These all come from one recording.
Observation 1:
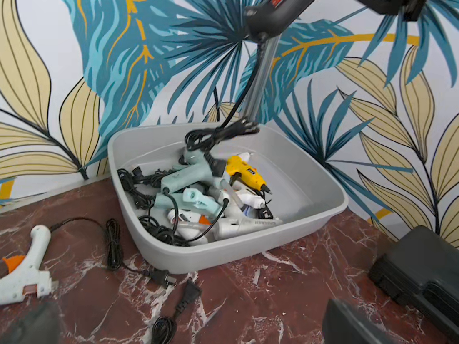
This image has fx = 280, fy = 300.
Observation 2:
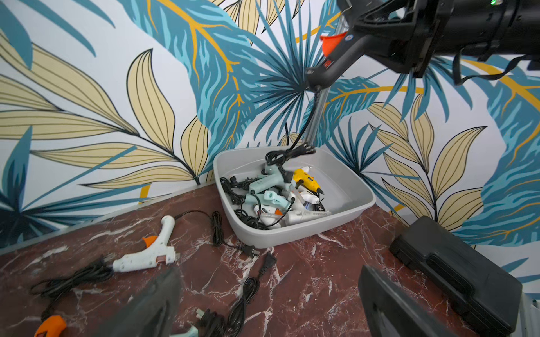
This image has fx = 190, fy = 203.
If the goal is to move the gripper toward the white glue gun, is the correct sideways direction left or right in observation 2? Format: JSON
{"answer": "left"}
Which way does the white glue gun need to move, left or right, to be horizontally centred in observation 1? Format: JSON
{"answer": "right"}
